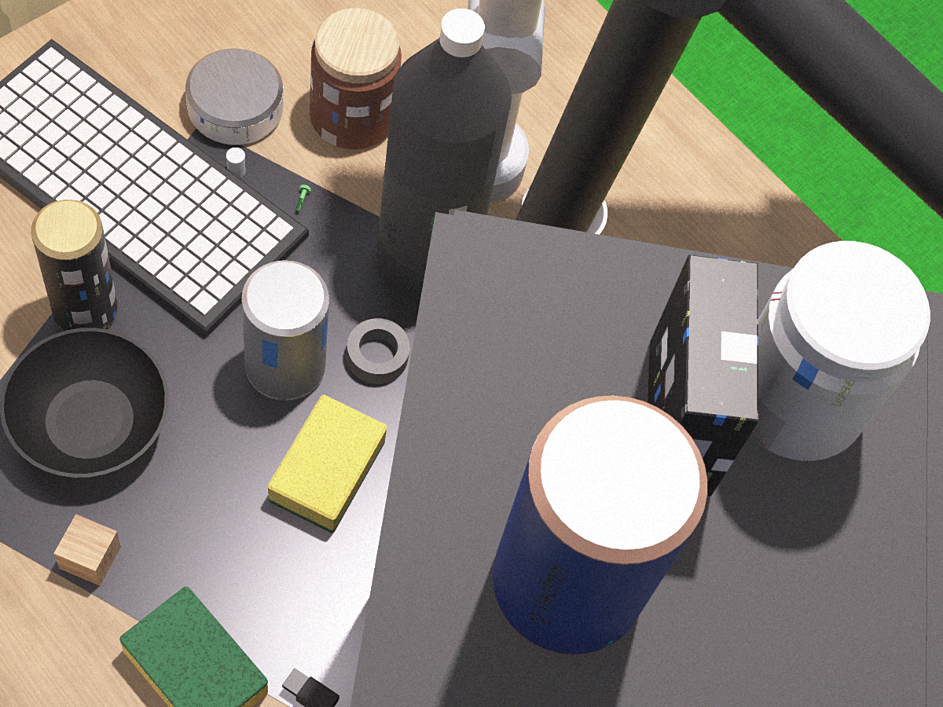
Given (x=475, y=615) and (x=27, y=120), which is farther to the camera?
(x=27, y=120)

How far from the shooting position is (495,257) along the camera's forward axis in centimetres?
76.1

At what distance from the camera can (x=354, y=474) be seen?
1.261 metres

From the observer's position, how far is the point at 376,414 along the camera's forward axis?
1.321 meters

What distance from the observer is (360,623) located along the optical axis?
4.069ft

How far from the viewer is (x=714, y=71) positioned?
8.636 ft

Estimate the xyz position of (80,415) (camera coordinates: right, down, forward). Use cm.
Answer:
(-31.3, 5.0, 128.9)

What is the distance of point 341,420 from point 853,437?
0.630m

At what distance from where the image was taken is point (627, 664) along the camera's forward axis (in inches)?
26.68

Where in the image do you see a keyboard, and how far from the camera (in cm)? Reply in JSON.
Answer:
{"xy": [138, 186], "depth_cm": 137.9}

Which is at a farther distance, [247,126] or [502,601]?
[247,126]

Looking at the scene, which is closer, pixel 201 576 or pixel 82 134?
pixel 201 576

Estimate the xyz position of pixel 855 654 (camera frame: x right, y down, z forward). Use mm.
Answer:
(164, 129, 690)

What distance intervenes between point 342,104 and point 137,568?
16.76 inches

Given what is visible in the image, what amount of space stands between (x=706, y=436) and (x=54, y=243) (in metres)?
0.695

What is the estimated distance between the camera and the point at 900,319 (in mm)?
656

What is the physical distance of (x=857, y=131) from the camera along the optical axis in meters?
0.777

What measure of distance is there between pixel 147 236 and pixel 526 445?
28.19 inches

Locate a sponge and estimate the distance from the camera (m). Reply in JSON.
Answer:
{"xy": [327, 463], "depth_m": 1.262}
